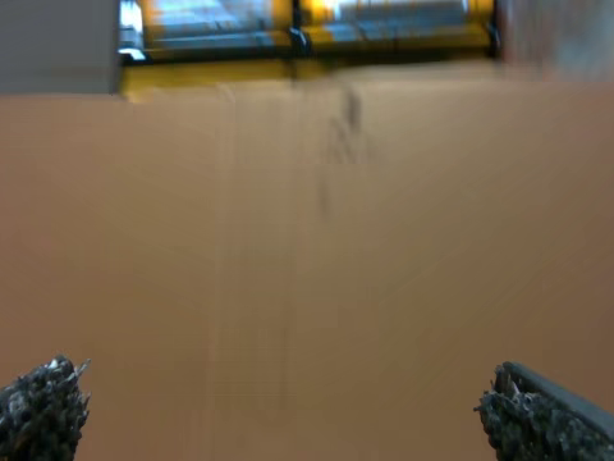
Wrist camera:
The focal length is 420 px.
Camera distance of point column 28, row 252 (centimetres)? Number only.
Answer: 86.8
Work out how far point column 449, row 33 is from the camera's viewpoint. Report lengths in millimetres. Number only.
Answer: 2582
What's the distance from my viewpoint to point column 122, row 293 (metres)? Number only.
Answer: 0.814
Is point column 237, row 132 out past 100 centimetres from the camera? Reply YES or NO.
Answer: NO
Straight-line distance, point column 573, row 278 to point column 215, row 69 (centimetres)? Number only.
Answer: 274.1
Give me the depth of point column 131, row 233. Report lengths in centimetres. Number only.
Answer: 82.1
